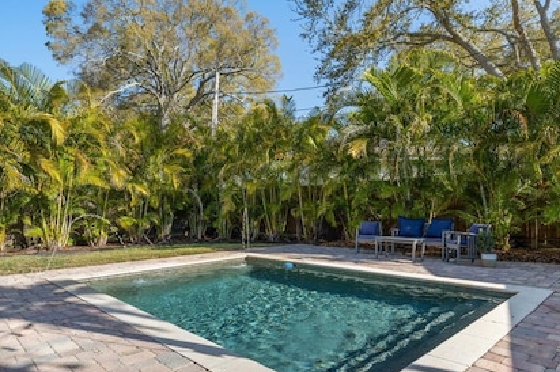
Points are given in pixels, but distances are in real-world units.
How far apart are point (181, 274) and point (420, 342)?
16.5 ft

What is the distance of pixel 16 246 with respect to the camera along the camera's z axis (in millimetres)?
10366

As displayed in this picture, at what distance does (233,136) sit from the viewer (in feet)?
41.2

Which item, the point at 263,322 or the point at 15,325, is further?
the point at 263,322

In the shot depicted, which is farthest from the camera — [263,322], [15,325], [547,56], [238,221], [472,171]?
[547,56]

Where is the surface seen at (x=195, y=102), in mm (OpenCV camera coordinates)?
(-4906, -4801, 23122)

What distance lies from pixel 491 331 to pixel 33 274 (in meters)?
7.06

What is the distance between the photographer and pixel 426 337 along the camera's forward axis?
403cm

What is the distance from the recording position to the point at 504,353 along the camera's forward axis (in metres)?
3.05

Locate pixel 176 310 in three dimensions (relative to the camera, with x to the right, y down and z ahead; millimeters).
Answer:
(-1466, 1773, 5431)

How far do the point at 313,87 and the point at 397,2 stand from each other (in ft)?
14.5

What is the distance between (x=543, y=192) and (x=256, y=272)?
632 cm

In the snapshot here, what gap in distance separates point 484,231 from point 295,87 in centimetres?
1447

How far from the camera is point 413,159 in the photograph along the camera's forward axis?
9.37 metres

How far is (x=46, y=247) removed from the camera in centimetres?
1028

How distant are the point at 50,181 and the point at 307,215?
22.6ft

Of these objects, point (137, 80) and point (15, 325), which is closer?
point (15, 325)

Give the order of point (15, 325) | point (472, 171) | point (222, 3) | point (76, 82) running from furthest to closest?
1. point (222, 3)
2. point (76, 82)
3. point (472, 171)
4. point (15, 325)

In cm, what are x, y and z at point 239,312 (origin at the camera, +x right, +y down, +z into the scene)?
(-55, 178, 529)

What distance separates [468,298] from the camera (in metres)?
5.29

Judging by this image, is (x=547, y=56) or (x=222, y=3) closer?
(x=547, y=56)

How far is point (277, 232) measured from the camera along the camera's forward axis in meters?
12.7

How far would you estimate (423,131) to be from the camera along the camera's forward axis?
8869mm
